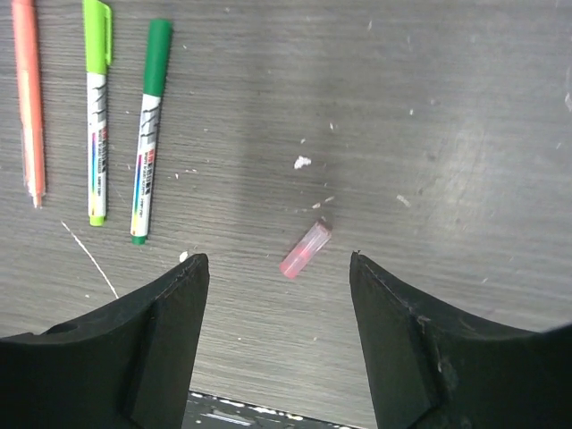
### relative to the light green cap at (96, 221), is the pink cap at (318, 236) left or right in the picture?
Right.

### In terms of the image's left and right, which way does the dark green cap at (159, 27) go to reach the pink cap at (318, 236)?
Right.

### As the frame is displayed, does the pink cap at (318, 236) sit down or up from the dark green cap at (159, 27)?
Down.

